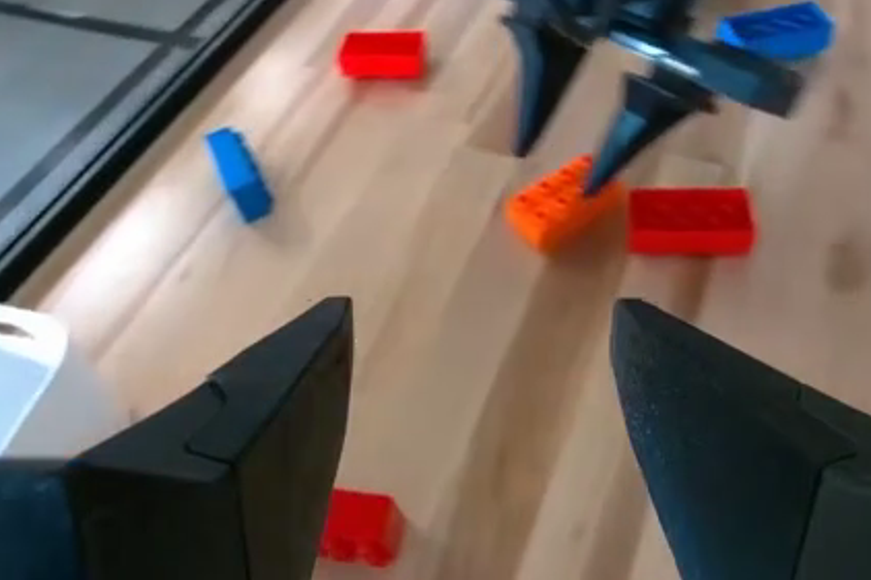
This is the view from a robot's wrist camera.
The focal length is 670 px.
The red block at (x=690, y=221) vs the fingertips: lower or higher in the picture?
Higher

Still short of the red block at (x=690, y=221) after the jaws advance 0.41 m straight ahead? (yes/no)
No

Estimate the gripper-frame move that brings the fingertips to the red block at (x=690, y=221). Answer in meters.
Right: 0.130 m, down: 0.071 m, forward: 0.245 m

